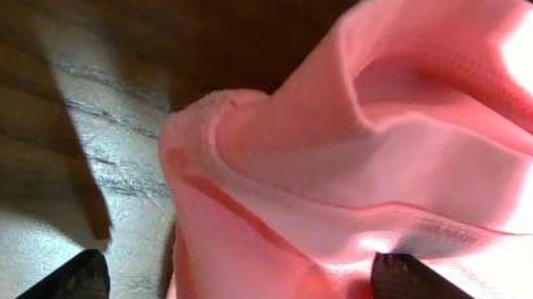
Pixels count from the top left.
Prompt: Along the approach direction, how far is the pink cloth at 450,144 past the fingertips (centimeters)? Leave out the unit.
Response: 1.2

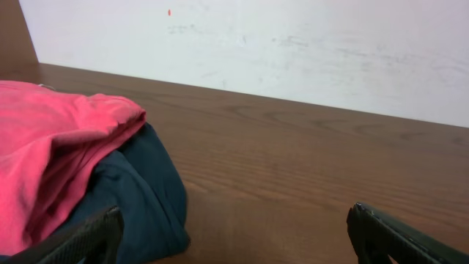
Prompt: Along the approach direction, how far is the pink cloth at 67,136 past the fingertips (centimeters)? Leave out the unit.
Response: 11.3

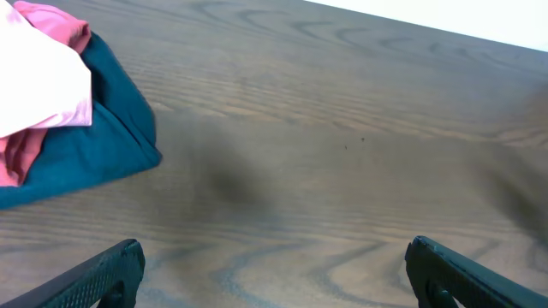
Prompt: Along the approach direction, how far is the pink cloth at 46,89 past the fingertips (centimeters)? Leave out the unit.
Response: 16.7

